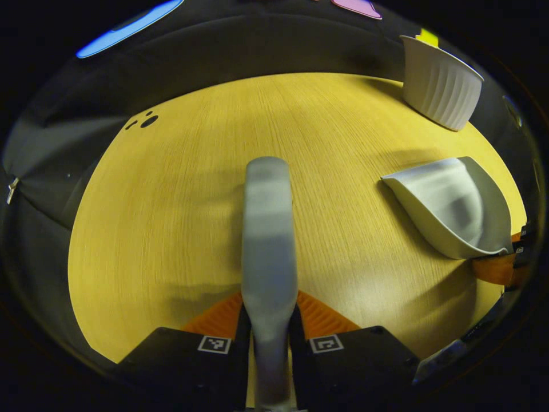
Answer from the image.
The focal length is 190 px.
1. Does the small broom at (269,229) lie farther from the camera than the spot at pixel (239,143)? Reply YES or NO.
NO
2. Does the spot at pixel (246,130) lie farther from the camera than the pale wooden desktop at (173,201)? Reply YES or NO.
YES
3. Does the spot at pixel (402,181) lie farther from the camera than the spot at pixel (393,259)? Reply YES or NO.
YES
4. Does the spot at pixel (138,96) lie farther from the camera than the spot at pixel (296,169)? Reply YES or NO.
YES
